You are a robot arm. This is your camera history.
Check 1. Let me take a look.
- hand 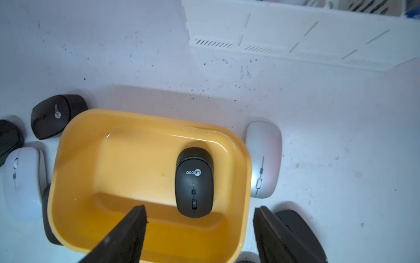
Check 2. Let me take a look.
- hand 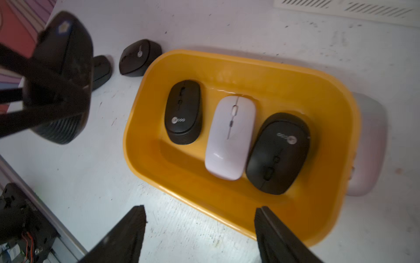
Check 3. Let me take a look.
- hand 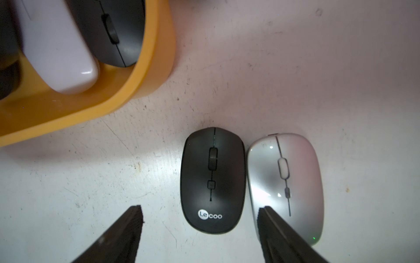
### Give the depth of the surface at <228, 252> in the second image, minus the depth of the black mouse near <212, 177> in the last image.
7.8 cm

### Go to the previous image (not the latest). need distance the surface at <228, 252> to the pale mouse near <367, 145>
21.8 cm

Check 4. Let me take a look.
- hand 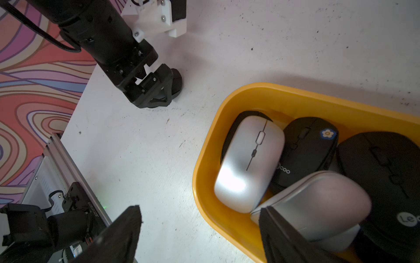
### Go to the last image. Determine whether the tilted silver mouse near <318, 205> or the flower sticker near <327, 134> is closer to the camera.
the tilted silver mouse

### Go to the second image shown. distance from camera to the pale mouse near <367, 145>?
17.8 cm

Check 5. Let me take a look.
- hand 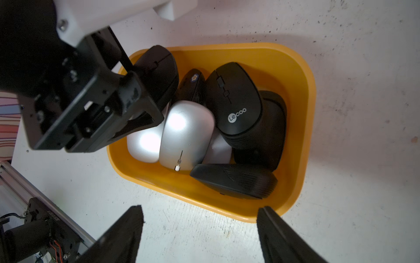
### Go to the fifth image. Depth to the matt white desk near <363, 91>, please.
17.0 cm

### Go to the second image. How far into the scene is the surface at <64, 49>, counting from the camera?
10.6 cm

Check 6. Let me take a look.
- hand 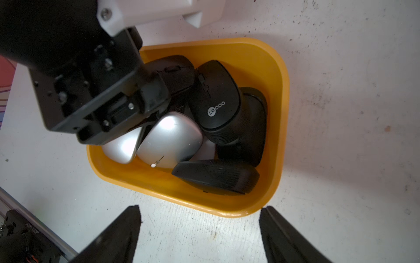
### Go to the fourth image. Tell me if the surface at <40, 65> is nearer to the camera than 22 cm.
nope

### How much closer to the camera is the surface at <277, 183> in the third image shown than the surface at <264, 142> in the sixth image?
5.2 cm

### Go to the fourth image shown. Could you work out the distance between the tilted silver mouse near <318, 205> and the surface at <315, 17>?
24.8 cm

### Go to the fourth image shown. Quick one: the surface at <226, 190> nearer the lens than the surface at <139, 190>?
yep

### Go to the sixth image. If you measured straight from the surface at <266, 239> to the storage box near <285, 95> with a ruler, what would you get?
10.6 cm

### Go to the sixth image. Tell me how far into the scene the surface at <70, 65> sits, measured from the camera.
9.3 cm

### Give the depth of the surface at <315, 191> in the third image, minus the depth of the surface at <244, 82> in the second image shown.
-8.6 cm

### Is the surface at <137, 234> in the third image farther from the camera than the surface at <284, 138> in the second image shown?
nope

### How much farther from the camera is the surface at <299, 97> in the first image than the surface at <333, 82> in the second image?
10.3 cm

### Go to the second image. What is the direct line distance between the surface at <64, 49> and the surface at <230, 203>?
20.5 cm

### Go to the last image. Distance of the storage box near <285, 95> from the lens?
13.2 cm

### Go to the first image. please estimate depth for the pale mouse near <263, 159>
21.8 cm

